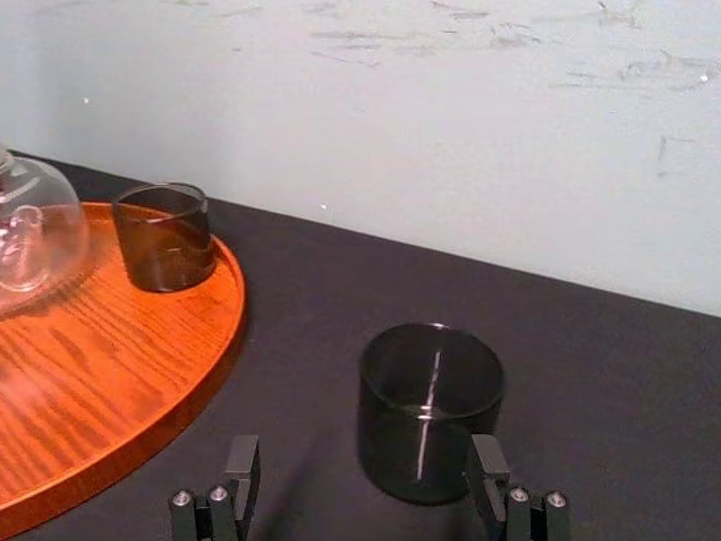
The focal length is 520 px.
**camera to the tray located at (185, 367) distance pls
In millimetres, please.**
306 mm

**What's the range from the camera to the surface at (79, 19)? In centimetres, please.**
51.4 cm

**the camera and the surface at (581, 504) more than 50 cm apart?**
nope

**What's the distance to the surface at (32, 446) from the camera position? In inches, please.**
9.9 in

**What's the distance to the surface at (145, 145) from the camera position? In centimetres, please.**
55.2 cm

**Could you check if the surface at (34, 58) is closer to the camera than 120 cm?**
yep

